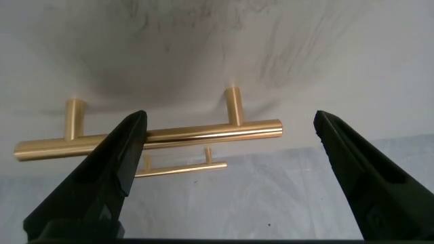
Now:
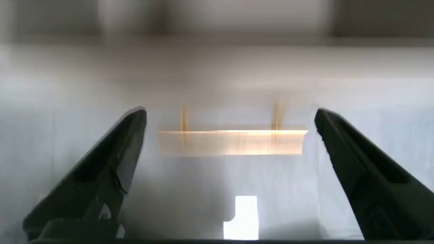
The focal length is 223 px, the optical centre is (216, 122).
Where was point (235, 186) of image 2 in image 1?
out of view
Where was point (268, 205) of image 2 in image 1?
out of view
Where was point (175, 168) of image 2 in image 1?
out of view
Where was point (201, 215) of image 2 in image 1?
out of view
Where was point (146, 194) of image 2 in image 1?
out of view
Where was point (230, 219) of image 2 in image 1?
out of view
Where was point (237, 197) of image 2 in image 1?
out of view
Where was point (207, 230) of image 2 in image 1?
out of view
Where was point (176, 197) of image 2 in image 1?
out of view
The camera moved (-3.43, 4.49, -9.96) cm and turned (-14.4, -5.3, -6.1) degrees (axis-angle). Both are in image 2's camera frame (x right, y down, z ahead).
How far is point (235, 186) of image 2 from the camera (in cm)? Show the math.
Same point in image 1: out of view, so can't triangulate
Depth ~ 28.8 cm
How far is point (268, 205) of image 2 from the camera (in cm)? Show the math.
Same point in image 1: out of view, so can't triangulate
Depth ~ 28.8 cm
